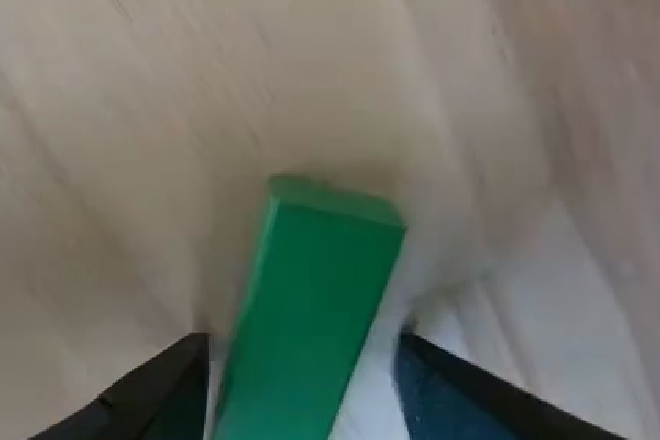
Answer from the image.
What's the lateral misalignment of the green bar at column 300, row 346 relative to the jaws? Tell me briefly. It's 0.4 centimetres to the left.
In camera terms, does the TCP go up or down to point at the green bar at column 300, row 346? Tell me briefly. It has to go up to point at the green bar at column 300, row 346.
